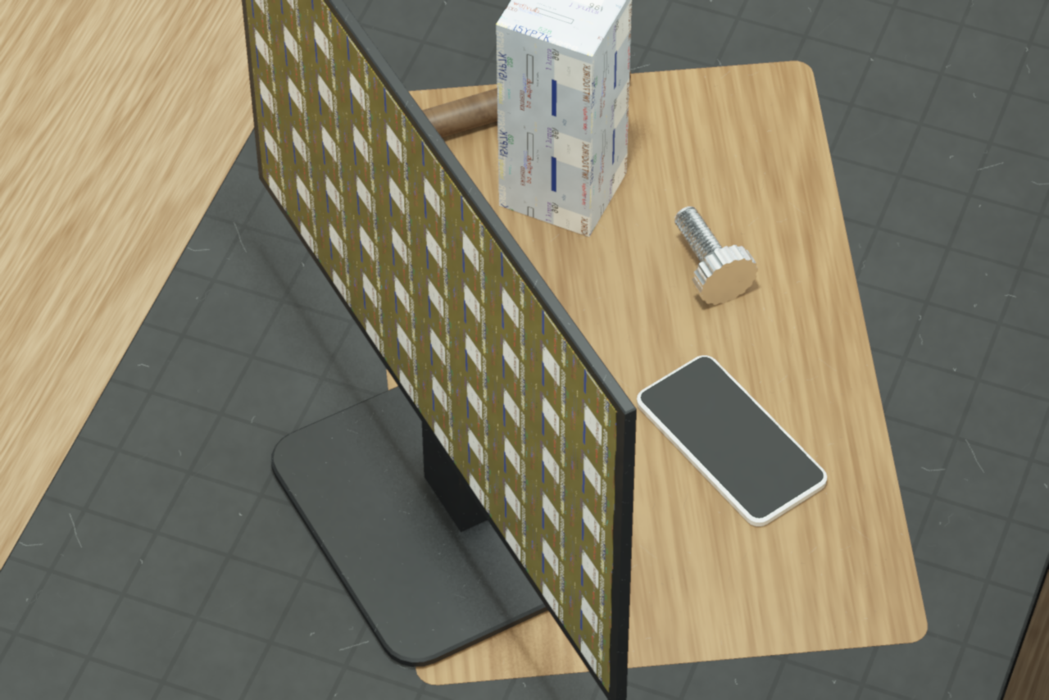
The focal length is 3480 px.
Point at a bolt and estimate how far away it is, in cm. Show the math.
Location: (717, 261)
Endpoints: (681, 210), (738, 294)
Apparent size = √((738 - 681)² + (294 - 210)²) = 102 px
Actual size ≈ 7.7 cm
Depth = focal length · actual size / apparent size = 3480 · 7.7 / 102 = 262.7 cm
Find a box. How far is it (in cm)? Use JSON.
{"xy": [563, 107], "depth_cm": 251.8}
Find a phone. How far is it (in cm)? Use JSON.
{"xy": [732, 440], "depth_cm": 249.3}
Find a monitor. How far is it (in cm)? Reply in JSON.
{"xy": [456, 361], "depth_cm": 224.9}
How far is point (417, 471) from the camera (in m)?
2.475
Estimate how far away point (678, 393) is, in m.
2.519
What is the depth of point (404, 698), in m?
2.371
